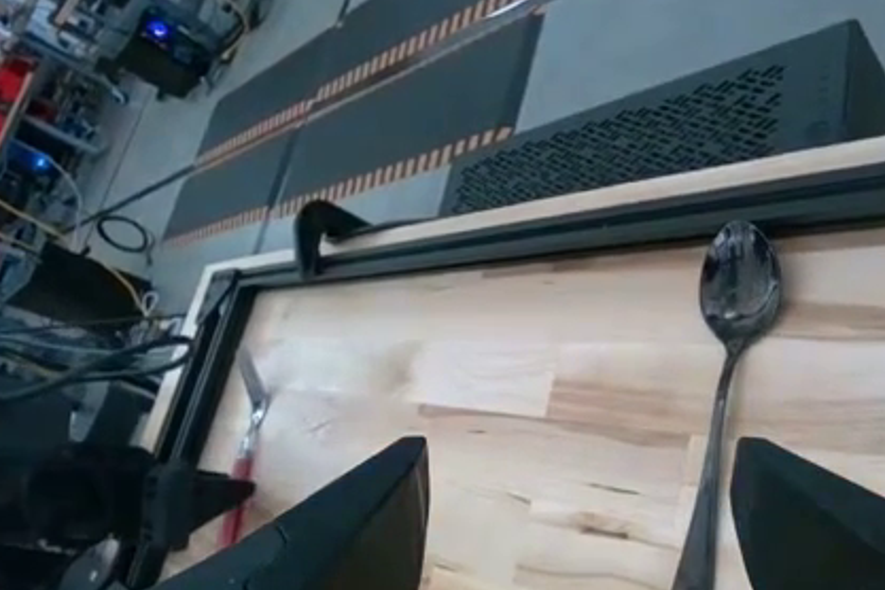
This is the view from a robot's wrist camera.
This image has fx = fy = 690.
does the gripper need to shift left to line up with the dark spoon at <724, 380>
No.
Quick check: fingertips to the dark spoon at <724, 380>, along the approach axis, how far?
Approx. 7.4 in.
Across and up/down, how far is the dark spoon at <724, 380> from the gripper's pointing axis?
Right by 3.1 in, then down by 2.5 in.
